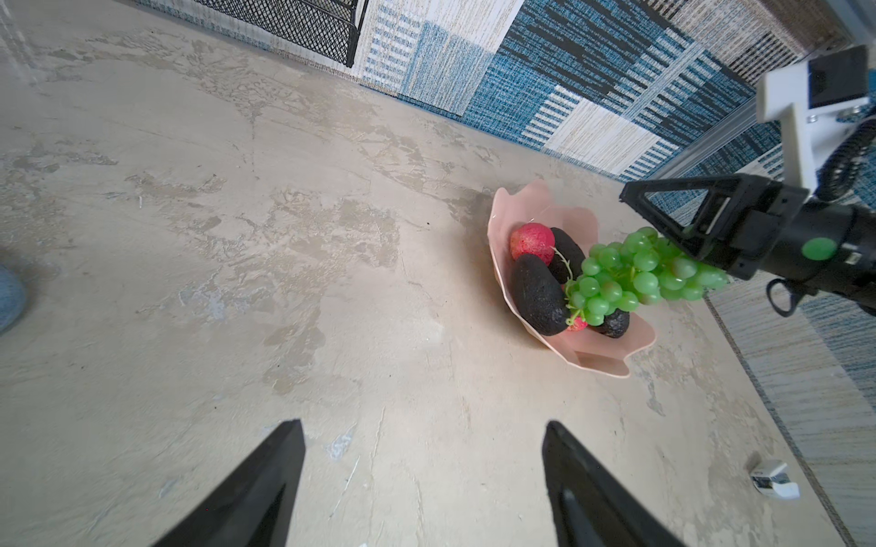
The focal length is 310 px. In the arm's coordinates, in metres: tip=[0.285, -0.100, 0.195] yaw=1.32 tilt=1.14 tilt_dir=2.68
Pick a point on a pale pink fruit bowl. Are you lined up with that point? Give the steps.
Pale pink fruit bowl: pixel (594, 352)
Going straight down, the gripper lands at: (320, 478)
Gap right in the image ~ 0.305 m
Gap up in the image ~ 0.124 m
Image right, in the arm's axes = (cos(yaw), sin(yaw)) = (cos(1.32), sin(1.32)) = (0.248, 0.969)
Image up, in the arm's axes = (-sin(yaw), cos(yaw)) = (-0.969, 0.248)
Move = gap right * image right + gap up * image up = 0.305 * (0.248, 0.969) + 0.124 * (-0.969, 0.248) = (-0.045, 0.326) m
Target = tip + move = (0.285, -0.100) + (-0.045, 0.326) = (0.240, 0.226) m
Distance to move = sqrt((-0.045)**2 + 0.326**2) = 0.329 m
Lined up (within 0.02 m)? 0.329 >= 0.02, so no
